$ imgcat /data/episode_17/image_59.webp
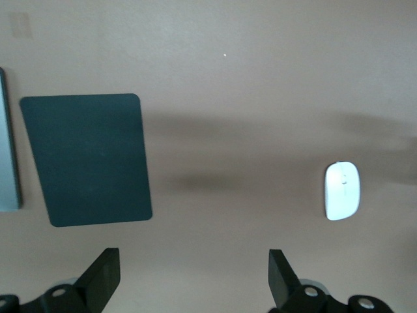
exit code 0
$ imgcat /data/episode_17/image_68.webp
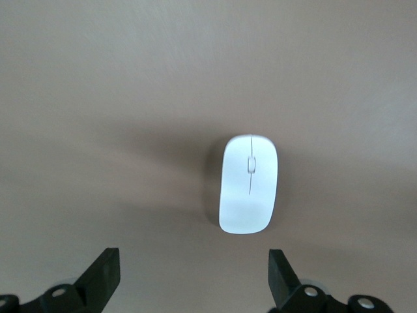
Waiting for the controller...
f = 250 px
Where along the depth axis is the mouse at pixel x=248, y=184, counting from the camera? 261 mm
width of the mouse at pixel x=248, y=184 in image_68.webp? 59 mm
